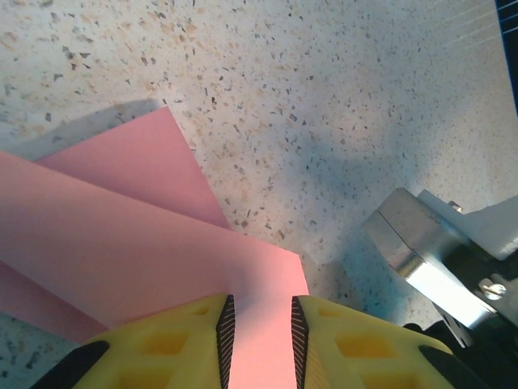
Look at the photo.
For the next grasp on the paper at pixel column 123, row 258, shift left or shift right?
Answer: Left.
